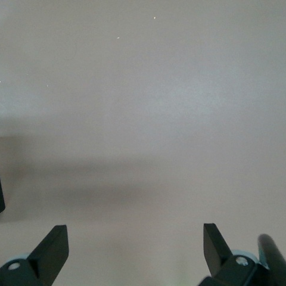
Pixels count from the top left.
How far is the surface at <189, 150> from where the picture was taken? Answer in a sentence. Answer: It's 65.6 cm away.
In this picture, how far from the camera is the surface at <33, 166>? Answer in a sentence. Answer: It's roughly 69.1 cm from the lens.
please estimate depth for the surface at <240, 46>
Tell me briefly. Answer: Depth: 62.1 cm.
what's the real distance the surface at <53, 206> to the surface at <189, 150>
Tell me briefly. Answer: Approximately 43.7 cm.
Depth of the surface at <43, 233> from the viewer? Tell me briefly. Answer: Maybe 70.8 cm.
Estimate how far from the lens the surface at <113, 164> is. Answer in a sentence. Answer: It's about 67.4 cm away.
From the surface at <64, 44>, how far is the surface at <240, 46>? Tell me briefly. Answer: Estimated: 49.0 cm.
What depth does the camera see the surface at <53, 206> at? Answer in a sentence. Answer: I'd estimate 69.8 cm.
